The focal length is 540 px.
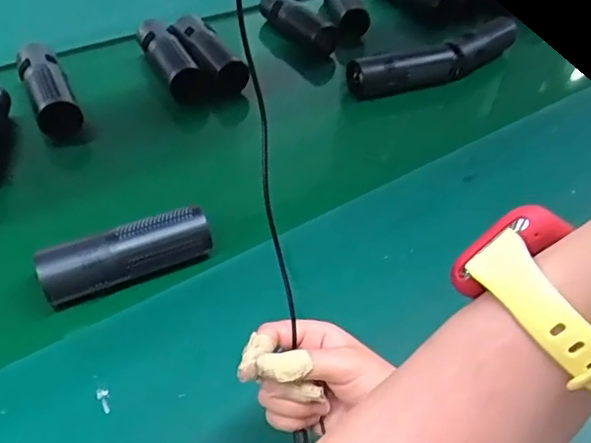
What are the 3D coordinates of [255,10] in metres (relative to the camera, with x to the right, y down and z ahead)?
(-0.073, -0.389, 0.998)

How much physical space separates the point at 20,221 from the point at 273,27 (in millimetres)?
553

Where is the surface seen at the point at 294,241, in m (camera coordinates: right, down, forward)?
(-0.001, 0.023, 0.610)

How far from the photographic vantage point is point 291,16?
0.973m

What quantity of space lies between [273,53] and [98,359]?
0.709m

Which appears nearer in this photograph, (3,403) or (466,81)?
(3,403)

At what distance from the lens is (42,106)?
695 millimetres

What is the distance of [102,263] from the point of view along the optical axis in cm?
51.6

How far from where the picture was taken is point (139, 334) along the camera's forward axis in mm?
494

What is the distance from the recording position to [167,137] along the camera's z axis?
78.0cm

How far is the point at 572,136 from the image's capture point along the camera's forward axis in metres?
0.748

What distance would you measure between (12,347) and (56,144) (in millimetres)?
275

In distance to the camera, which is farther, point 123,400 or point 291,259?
point 291,259

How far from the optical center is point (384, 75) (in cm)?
78.7

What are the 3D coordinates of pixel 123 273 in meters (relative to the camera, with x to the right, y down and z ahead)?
(-0.168, 0.051, 0.526)

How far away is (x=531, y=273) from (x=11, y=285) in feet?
2.290

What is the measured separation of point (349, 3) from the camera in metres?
1.178

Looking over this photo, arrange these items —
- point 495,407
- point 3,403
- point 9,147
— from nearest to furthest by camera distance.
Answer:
point 495,407
point 3,403
point 9,147

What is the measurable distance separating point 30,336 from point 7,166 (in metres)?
0.225

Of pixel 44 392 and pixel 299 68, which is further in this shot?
pixel 299 68

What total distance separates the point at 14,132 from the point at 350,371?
60.7 centimetres

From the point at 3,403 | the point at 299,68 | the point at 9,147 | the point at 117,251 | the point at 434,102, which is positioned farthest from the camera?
the point at 299,68

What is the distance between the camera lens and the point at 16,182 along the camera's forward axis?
0.723 m
